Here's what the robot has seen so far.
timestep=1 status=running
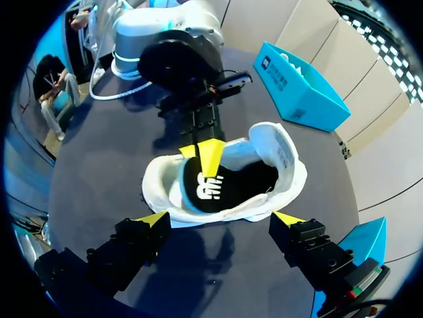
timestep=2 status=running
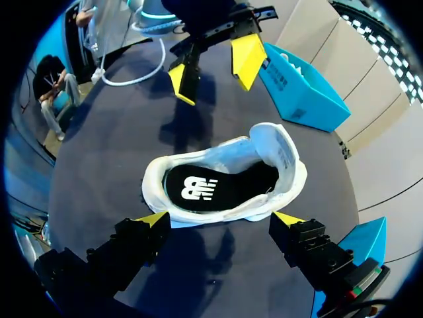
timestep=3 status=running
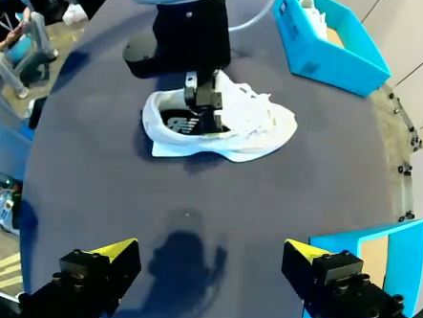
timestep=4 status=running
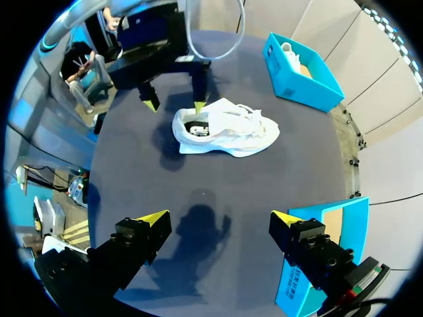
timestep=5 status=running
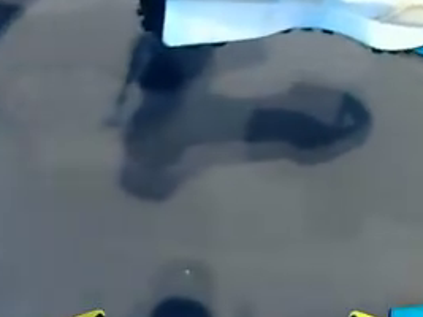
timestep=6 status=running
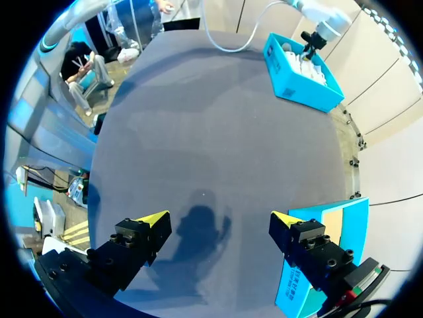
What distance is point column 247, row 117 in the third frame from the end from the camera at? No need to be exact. 32cm.
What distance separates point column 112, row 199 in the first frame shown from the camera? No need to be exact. 18cm.
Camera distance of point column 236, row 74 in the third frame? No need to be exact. 45cm.
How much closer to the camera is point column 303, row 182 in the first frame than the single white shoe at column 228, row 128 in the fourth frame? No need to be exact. 4cm.
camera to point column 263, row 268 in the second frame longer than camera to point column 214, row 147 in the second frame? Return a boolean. True
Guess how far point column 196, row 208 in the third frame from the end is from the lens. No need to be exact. 34cm.
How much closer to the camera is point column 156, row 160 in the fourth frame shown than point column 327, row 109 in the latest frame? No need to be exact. 11cm.
